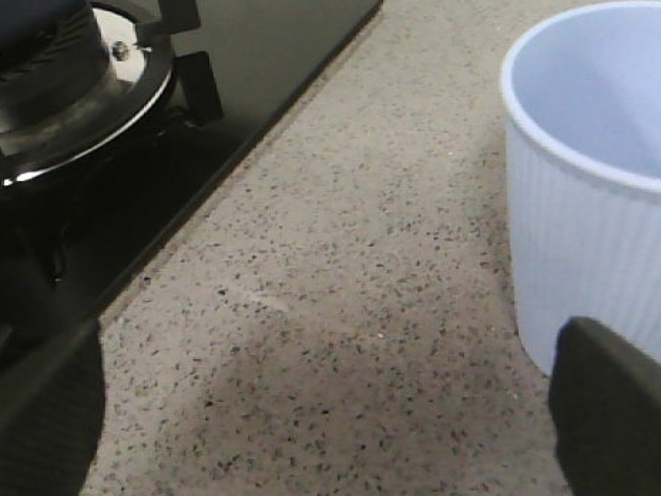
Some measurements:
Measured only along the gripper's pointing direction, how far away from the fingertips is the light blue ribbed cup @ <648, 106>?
10.7 centimetres.

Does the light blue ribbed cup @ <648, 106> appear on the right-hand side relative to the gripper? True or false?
True.

